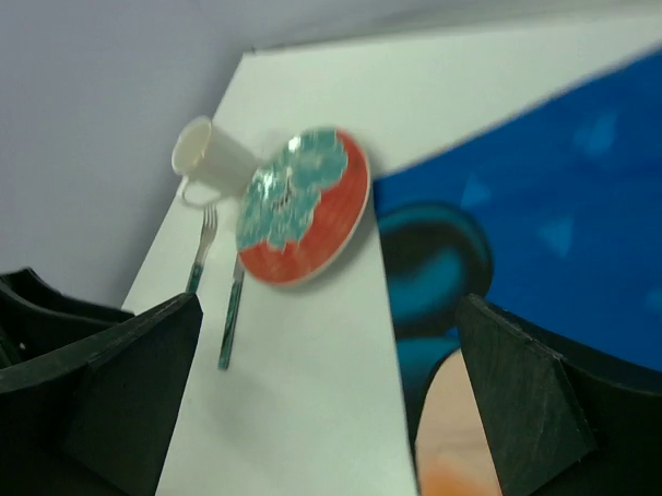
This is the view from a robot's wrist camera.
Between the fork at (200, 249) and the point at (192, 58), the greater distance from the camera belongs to the point at (192, 58).
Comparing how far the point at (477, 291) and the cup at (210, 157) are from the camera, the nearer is the point at (477, 291).
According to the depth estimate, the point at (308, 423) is 429 mm from the camera.
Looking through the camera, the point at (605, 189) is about 323 mm away.
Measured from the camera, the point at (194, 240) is 660 mm away.
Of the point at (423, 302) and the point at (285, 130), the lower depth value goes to the point at (423, 302).
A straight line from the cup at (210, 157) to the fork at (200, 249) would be 148 mm long.
